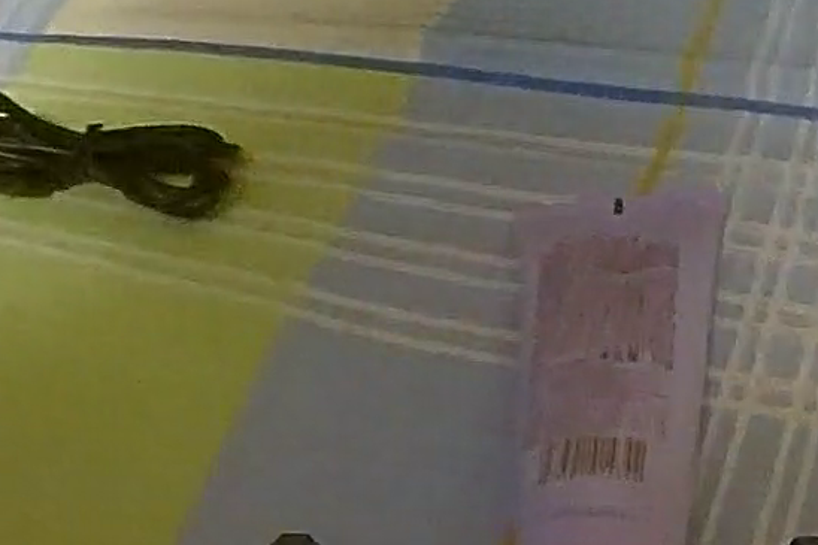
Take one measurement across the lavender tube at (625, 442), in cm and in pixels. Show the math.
Actual size ≈ 3.1 cm
Endpoints: (522, 439), (696, 445)
Size in the image = √((696 - 522)² + (445 - 439)²) = 174 px
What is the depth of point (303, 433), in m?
0.23
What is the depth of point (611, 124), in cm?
26.2
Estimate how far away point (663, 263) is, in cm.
22.6
